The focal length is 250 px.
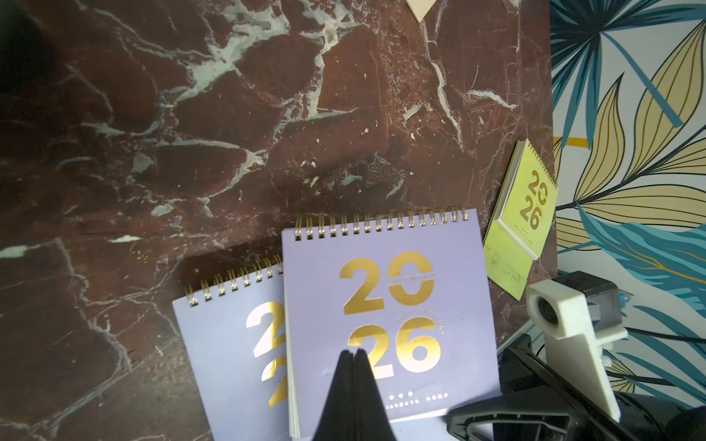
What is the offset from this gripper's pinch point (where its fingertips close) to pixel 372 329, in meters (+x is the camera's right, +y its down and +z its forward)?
(0.014, 0.023, 0.081)

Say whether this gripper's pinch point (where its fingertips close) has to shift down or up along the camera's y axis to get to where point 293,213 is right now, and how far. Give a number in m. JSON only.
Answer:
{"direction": "up", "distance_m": 0.056}

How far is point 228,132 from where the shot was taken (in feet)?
0.640

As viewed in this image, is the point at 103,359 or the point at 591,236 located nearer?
the point at 103,359

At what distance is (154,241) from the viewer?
0.576 ft

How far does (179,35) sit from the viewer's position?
6.92 inches

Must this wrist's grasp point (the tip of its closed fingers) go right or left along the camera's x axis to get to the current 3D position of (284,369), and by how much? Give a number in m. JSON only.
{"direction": "left", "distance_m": 0.052}

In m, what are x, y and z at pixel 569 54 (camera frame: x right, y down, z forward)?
(0.424, -0.302, 0.480)

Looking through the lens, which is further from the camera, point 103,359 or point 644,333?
point 644,333

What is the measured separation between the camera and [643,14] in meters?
0.395

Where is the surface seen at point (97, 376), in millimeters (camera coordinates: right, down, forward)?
(-170, 98, 165)

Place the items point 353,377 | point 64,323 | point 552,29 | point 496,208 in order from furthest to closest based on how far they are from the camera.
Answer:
point 552,29
point 496,208
point 64,323
point 353,377

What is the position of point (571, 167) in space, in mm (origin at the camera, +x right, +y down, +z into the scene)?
(459, -103, 516)

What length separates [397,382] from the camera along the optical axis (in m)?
0.175

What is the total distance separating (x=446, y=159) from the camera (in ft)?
1.059

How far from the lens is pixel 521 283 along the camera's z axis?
43.6 centimetres

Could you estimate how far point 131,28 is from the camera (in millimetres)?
163

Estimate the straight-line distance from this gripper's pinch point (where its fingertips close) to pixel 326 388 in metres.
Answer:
0.097

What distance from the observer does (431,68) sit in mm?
300

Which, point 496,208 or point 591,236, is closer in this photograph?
point 496,208

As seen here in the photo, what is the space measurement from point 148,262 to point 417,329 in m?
0.198

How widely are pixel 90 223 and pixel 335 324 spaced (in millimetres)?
171

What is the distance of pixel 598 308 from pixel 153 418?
0.324 m

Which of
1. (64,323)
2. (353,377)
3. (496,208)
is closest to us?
(353,377)

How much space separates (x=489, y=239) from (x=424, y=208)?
144 millimetres

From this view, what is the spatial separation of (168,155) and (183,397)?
17.3cm

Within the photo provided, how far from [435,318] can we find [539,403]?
9.0cm
